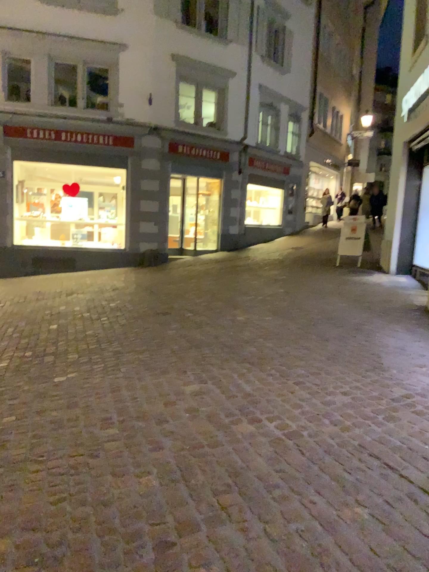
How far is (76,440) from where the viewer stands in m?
2.82

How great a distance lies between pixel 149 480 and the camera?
232 centimetres

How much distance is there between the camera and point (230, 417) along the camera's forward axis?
296 centimetres

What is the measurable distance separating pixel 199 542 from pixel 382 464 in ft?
3.28

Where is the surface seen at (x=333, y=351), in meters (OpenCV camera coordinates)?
(1.07, 0.64, 4.24)

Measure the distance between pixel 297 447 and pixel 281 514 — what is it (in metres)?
0.58

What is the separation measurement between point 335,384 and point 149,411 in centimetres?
133

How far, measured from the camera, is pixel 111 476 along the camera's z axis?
2389 millimetres

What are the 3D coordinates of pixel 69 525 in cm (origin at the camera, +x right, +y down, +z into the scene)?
(-61, 105, 202)

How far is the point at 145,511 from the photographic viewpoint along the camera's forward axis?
2070mm

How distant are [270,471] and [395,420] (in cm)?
93

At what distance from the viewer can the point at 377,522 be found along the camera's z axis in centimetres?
189

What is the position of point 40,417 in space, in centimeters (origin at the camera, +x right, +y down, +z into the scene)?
(-116, 93, 318)

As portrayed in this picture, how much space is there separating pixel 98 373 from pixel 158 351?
69 cm

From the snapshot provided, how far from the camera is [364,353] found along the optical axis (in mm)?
4133

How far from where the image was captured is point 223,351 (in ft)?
14.4

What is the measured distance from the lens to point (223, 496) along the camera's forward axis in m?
2.13
